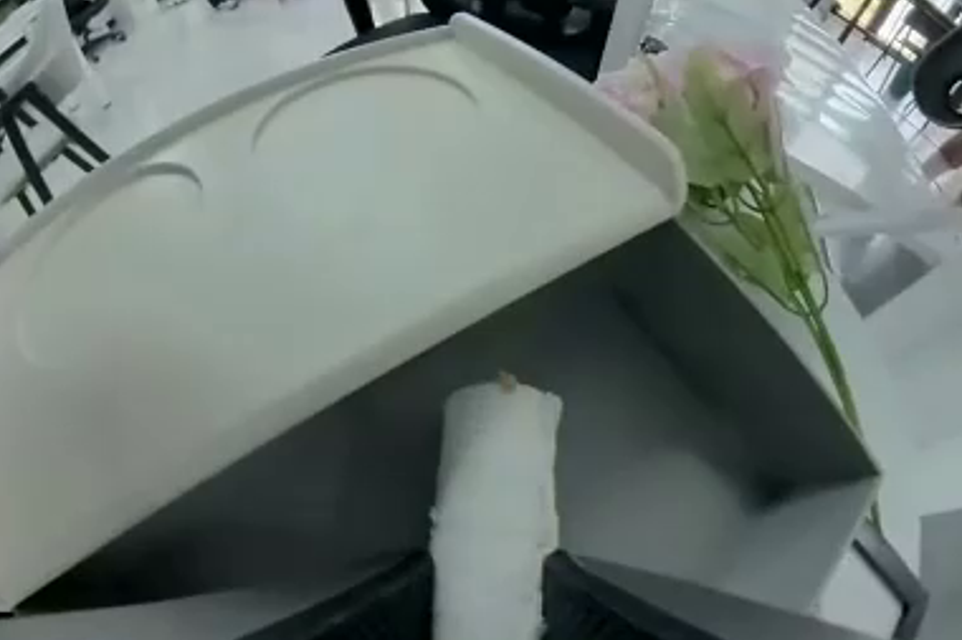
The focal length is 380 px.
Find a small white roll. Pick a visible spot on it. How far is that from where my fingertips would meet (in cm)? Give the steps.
Where the fingertips would meet: pixel (471, 544), depth ≈ 10.7 cm
Small white roll: pixel (492, 537), depth ≈ 9.9 cm
Forward = object depth − fingertip depth = 9.9 − 10.7 = -0.8 cm
Right of the fingertips ≈ 0.6 cm
Down from the fingertips ≈ -0.6 cm
Total distance = √(forward² + right² + down²) = √((-0.8)² + 0.6² + (-0.6)²) = 1.2 cm
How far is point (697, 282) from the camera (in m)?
0.126
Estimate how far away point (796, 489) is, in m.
0.127
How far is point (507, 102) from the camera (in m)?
0.125
